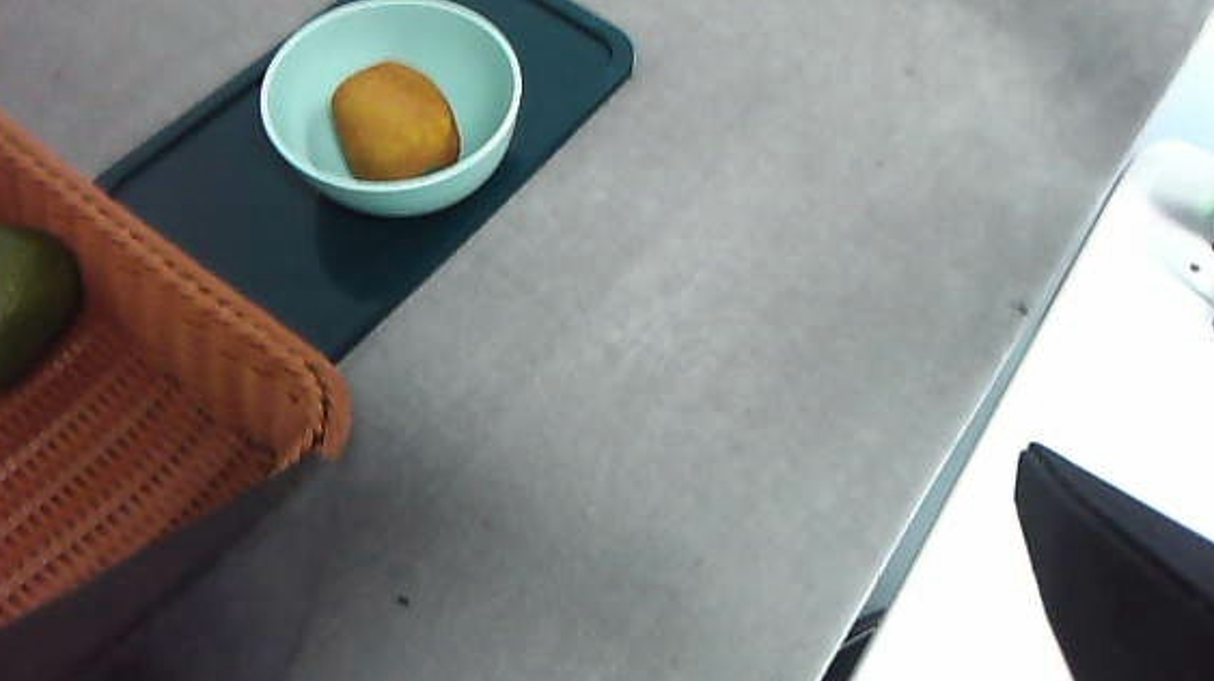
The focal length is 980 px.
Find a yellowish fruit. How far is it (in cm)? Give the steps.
Position in the image: (395, 121)
Edge pixels: (339, 137), (448, 104)
Size in the image = √((448 − 339)² + (137 − 104)²) = 114 px
Actual size ≈ 5.5 cm
Distance = focal length × actual size ÷ size in the image = 980 × 5.5 ÷ 114 = 47.3 cm
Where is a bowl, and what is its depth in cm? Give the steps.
Position in the image: (298, 143)
Edge pixels: (259, 105), (520, 105)
Size in the image = 520 − 259 = 261 px
Actual size ≈ 12.1 cm
Distance = focal length × actual size ÷ size in the image = 980 × 12.1 ÷ 261 = 45.4 cm
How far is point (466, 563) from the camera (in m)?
0.41
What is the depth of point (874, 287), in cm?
49.8
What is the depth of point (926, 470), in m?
0.45
